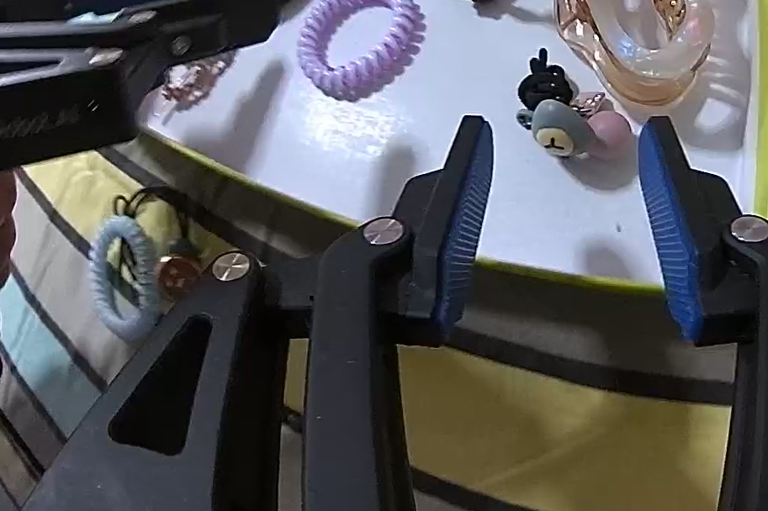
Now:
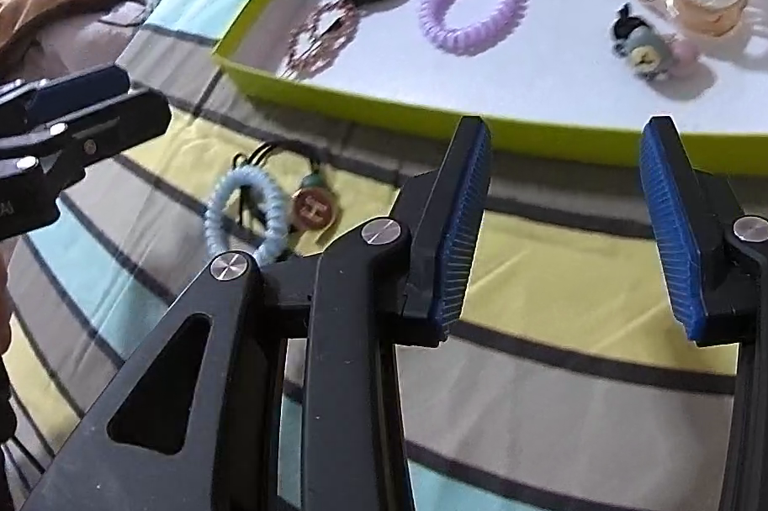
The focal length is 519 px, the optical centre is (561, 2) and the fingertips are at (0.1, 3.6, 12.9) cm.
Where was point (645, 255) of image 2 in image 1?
[541, 390]
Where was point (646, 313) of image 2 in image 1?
[539, 456]
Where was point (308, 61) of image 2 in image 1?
[184, 90]
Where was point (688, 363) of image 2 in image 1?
out of view
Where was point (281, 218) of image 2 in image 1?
[152, 286]
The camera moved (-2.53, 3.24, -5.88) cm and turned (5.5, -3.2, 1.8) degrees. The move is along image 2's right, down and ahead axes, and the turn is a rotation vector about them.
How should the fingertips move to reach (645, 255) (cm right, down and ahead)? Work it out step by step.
Same point in image 1: (541, 390)
Lens distortion: too large to triangulate
Estimated depth: about 16.4 cm
Right of the camera: about 2.9 cm
Down from the camera: about 8.8 cm
Offset = (right, down, depth) - fingertips = (2.9, 8.8, 16.4) - (0.1, 3.6, 12.9) = (2.8, 5.2, 3.5) cm
Between the fingers? no
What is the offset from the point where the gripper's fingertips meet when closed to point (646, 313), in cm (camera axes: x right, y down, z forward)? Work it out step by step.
Same point in image 1: (539, 456)
Lens distortion: too large to triangulate
Estimated depth: about 14.9 cm
Right of the camera: about 2.8 cm
Down from the camera: about 10.4 cm
Offset = (right, down, depth) - fingertips = (2.8, 10.4, 14.9) - (0.1, 3.6, 12.9) = (2.7, 6.8, 2.0) cm
Between the fingers? no
